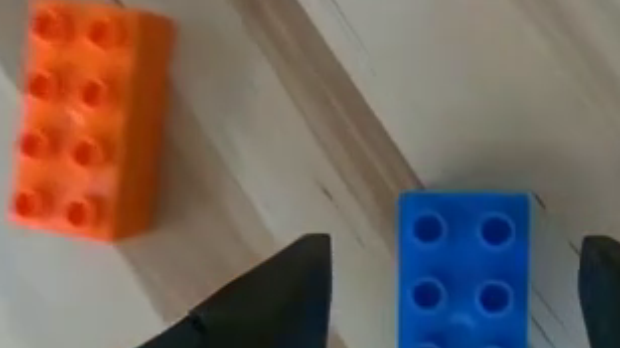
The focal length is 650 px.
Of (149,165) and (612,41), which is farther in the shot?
(149,165)

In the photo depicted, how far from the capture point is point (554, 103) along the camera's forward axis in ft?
0.525

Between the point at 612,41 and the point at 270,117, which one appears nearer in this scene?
the point at 612,41

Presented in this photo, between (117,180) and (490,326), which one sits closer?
(490,326)

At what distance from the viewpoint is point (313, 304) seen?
0.090 m

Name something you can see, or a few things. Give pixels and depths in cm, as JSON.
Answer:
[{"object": "orange block", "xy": [89, 117], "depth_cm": 17.9}, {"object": "blue block", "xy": [461, 314], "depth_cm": 15.0}]

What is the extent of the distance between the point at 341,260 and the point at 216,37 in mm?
71

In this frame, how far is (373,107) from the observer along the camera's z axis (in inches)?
6.87

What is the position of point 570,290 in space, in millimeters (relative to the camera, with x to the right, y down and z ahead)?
(67, 30, 161)

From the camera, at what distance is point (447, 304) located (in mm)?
151

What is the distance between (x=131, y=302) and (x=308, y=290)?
0.124 meters

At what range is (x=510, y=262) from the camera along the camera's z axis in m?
0.146

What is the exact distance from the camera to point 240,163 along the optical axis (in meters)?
0.187

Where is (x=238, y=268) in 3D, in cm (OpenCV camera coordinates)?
(-1.9, 2.6, 18.9)

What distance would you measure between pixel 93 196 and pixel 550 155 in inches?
4.72

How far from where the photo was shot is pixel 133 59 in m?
0.177

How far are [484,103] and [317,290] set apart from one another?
0.093 meters

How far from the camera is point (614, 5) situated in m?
0.154
